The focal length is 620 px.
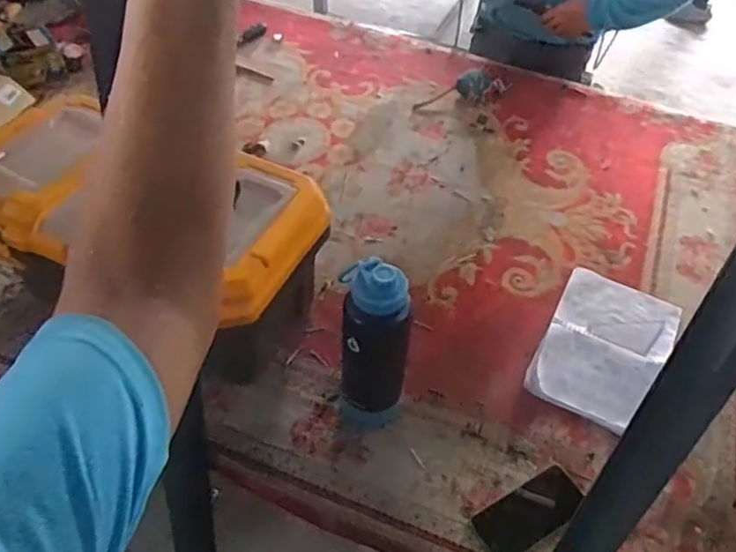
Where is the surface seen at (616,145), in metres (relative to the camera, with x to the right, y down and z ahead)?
(0.572, -0.301, 1.390)

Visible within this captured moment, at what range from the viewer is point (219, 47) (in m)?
0.381

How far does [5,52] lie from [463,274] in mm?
1160

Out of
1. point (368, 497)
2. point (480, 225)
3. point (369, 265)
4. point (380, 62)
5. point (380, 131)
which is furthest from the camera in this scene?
point (380, 62)

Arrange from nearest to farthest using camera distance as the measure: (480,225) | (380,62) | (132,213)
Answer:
1. (132,213)
2. (480,225)
3. (380,62)

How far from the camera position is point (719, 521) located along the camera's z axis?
845mm

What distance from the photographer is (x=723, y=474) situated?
88.3 cm

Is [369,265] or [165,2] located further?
[369,265]

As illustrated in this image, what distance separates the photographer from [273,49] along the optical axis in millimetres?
1632

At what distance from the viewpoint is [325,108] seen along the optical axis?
146.2 cm

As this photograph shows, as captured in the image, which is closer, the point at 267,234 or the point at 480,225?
the point at 267,234

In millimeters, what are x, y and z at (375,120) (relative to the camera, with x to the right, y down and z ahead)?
(20, -364, 1444)

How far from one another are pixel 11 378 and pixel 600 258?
1069 mm

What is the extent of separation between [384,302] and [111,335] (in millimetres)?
449

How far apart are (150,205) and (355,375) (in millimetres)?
541

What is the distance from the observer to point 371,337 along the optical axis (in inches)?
32.79

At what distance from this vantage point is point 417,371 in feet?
3.271

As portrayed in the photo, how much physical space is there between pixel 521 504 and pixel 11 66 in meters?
1.455

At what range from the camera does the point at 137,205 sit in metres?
0.356

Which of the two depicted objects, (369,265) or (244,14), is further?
(244,14)

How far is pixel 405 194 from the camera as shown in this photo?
1.290m

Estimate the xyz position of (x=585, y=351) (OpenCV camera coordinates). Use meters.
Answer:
(0.365, 0.126, 1.015)

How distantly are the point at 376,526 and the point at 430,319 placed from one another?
358 mm
